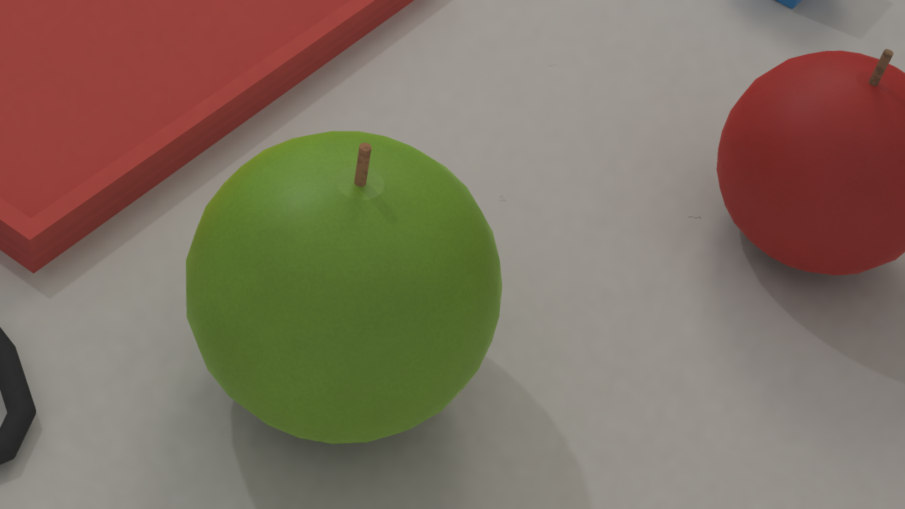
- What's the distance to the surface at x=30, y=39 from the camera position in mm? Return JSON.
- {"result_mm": 378}
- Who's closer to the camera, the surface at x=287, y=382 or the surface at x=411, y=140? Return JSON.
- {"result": "surface at x=287, y=382"}
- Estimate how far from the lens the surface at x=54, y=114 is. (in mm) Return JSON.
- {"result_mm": 359}
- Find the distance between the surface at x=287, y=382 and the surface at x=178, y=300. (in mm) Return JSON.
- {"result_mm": 71}
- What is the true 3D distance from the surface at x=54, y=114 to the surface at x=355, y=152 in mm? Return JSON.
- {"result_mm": 123}
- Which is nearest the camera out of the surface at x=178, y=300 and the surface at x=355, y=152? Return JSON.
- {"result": "surface at x=355, y=152"}
